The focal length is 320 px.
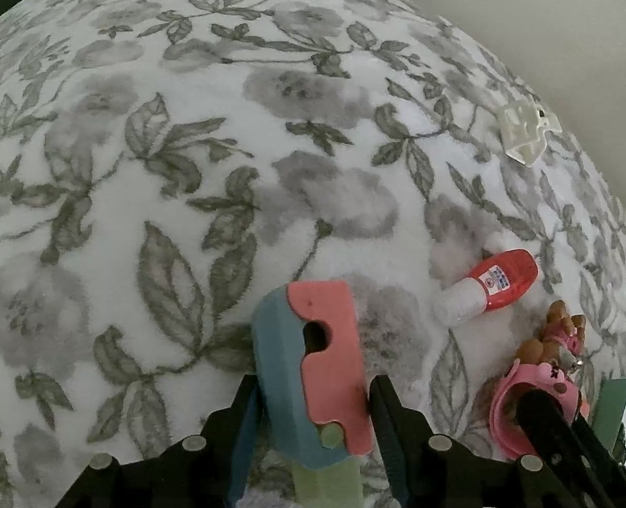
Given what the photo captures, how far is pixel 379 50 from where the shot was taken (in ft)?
0.723

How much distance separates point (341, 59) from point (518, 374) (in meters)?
0.231

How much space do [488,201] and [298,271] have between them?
0.137m

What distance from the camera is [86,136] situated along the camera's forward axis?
0.459 ft

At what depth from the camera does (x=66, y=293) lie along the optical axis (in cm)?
11.2

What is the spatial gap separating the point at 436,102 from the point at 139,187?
0.684 feet

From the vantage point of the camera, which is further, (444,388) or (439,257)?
(439,257)

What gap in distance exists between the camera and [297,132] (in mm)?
167

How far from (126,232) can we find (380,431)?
0.135 meters

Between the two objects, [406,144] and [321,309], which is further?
[406,144]

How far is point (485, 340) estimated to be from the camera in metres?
0.151

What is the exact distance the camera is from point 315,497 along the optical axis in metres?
0.098

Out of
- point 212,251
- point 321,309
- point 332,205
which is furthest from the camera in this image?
point 332,205

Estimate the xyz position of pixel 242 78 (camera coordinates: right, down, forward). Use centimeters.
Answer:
(-4.3, -11.2, 17.4)

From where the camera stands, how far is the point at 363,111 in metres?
0.185

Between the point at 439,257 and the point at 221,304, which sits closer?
the point at 221,304

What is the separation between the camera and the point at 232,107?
0.164 meters

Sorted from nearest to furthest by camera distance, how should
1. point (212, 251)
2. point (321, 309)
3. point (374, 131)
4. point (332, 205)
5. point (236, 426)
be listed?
point (236, 426) → point (321, 309) → point (212, 251) → point (332, 205) → point (374, 131)

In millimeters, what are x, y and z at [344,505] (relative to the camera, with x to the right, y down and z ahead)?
(13, 101, 99)

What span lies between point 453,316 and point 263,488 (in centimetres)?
11.9

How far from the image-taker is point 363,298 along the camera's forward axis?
143 millimetres

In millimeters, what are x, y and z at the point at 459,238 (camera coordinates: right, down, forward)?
(83, -11, 169)

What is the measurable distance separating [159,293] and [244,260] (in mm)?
40
